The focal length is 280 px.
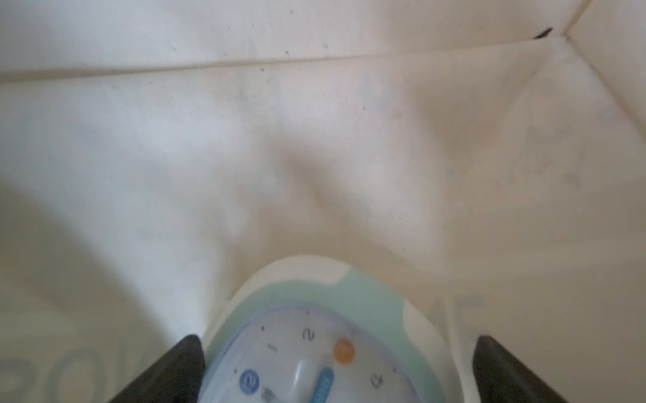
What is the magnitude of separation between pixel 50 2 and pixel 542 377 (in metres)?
0.290

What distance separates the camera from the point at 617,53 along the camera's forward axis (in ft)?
0.486

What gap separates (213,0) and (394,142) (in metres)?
0.101

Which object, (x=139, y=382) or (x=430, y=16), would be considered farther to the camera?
(x=430, y=16)

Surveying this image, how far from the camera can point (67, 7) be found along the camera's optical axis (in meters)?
0.116

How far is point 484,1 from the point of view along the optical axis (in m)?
0.135

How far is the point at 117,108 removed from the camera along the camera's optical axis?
0.407ft

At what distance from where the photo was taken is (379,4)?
129mm

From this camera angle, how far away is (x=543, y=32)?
141mm

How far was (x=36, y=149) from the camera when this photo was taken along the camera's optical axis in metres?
0.124

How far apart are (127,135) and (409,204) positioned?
0.450ft

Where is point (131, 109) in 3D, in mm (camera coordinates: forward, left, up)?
(125, 82, 37)

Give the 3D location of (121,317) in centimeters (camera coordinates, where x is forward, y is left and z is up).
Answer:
(14.0, 9.5, -5.1)

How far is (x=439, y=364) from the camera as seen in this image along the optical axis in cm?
8.7

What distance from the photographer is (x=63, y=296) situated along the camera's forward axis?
13.5 cm

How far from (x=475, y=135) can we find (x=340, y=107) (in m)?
0.076

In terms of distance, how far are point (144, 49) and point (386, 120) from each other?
111 mm

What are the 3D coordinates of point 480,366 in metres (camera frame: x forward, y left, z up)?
(0.091, -0.053, -0.051)

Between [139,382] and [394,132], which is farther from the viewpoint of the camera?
[394,132]

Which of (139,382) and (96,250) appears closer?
(139,382)

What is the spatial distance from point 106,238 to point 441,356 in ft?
0.481
